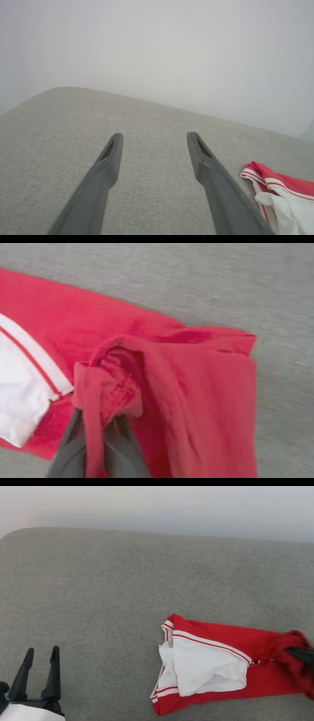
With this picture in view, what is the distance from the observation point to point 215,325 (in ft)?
0.629

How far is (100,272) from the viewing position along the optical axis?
0.203m

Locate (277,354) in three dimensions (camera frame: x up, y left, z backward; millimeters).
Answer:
(4, -77, -187)

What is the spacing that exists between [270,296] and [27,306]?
0.597 feet

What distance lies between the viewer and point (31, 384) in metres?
0.172

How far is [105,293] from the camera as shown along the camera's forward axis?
200 mm

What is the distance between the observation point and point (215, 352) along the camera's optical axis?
0.172 m

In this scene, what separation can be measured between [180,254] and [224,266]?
33mm

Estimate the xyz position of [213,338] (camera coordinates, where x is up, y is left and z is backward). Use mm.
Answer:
(14, -36, -181)

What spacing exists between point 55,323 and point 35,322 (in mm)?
18

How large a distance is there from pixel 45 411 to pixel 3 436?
0.039m

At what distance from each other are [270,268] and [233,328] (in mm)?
50

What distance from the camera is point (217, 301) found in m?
0.194

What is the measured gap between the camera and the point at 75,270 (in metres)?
0.205

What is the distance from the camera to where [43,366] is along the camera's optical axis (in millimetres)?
174

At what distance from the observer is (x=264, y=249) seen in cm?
19.8

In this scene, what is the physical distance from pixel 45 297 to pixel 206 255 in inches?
5.11

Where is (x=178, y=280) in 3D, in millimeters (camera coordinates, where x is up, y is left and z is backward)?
(61, -15, -198)
